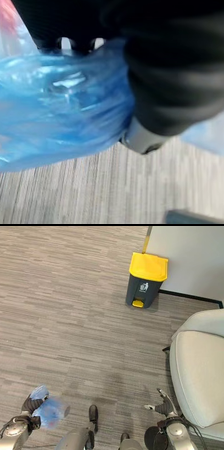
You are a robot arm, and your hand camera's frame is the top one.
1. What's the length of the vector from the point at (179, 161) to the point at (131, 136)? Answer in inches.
48.3 in
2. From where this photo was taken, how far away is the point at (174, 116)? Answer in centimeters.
7.1 cm
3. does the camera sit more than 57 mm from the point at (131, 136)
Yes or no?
Yes
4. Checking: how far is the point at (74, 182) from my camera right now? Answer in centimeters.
64.8 cm
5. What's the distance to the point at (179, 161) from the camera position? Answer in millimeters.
1197 mm
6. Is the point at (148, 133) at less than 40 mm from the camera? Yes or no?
No
